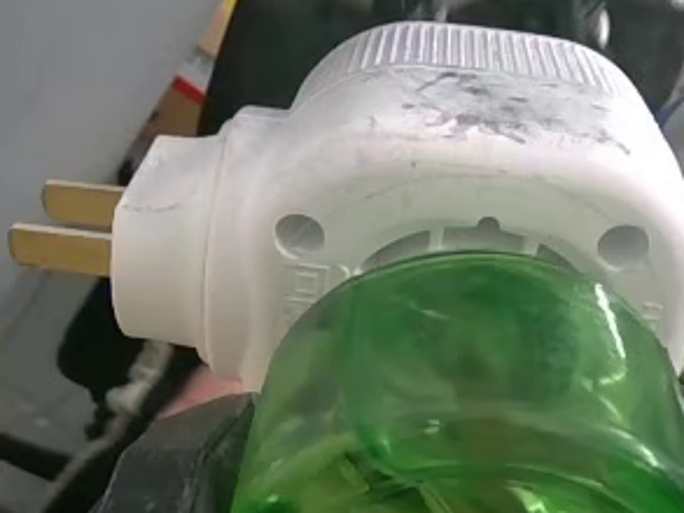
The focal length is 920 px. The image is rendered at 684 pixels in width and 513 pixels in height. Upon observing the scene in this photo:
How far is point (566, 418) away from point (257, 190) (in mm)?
48

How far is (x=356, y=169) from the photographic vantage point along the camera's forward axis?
10.2 centimetres

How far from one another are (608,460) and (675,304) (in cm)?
3.9

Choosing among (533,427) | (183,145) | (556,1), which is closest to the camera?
(533,427)

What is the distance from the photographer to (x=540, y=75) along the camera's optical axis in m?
0.113

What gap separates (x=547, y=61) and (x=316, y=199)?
0.037m

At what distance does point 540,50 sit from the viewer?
0.397 ft

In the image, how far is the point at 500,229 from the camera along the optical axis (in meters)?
0.102

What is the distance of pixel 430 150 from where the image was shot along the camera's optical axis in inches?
3.94

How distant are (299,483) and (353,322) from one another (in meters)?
0.018

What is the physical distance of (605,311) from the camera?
8.7 cm

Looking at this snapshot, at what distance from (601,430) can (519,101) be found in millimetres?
47

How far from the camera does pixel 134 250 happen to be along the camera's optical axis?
122 millimetres

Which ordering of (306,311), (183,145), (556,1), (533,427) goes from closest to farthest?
(533,427)
(306,311)
(183,145)
(556,1)

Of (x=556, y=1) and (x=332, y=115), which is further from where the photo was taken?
(x=556, y=1)

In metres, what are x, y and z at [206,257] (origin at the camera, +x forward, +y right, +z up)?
(0.118, -0.017, 0.000)

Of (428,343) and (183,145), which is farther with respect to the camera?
(183,145)

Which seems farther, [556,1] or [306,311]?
[556,1]

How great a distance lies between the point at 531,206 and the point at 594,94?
0.78 inches

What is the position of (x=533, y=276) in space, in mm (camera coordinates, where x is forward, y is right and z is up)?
(89, 18, -2)

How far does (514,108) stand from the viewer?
105 millimetres

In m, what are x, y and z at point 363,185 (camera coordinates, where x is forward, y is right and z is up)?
(0.102, 0.002, 0.008)

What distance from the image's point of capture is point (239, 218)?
0.363 ft
